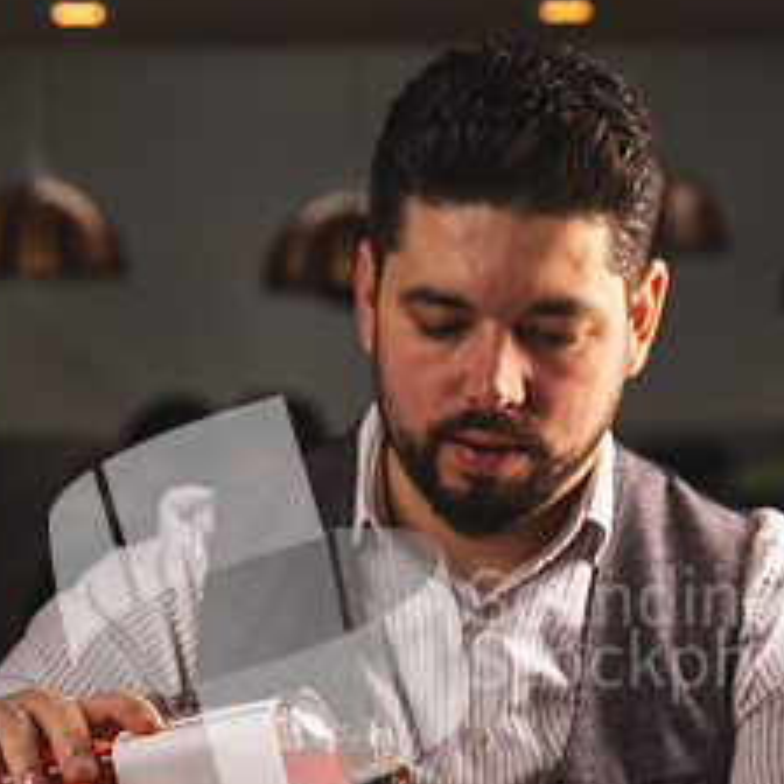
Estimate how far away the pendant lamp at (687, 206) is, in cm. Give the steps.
Edge pixels: (668, 165), (668, 258)
True size: about 21.5 cm
Apparent size = 258 - 165 = 93 px
Focal length: about 1910 px
Depth = focal length * true size / apparent size = 1910 * 21.5 / 93 = 441.6 cm
